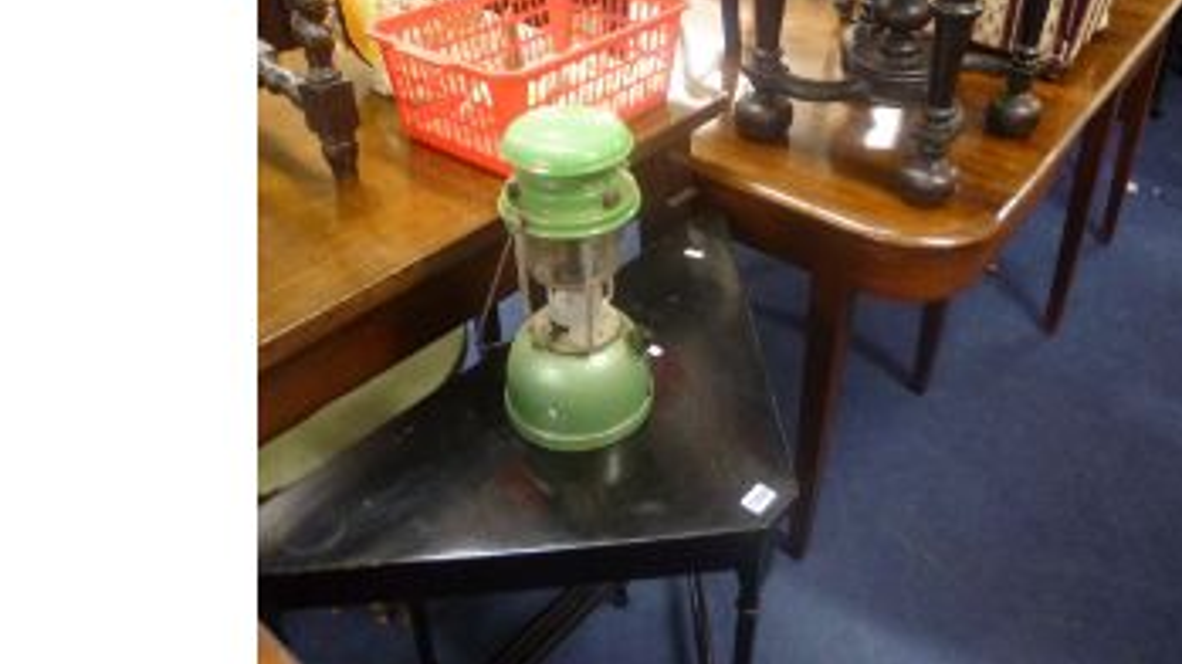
Operator: What's the depth of the black table top at (540, 496) in this frame?
1) 6.7 feet
2) 3.5 feet
Robot: 2
Operator: Estimate how far from the lens the green tilley lamp at (574, 279) is.
1) 5.1 feet
2) 3.5 feet
Robot: 2
Operator: how far the black table top at (540, 496) from the green tilley lamp at (574, 279)
1) 1.4 feet
2) 0.7 feet
Robot: 2
Operator: Relative to the camera, is pixel (865, 631) farther off than pixel (953, 232)?
1) No
2) Yes
Robot: 2
Operator: Estimate the distance that separates pixel (953, 232) and pixel (591, 333).
1) 3.7 feet
2) 1.6 feet
3) 2.4 feet
4) 5.6 feet
Robot: 2
Operator: Which is further into the scene, pixel (780, 638) or pixel (591, 333)?
1) pixel (780, 638)
2) pixel (591, 333)
Robot: 1
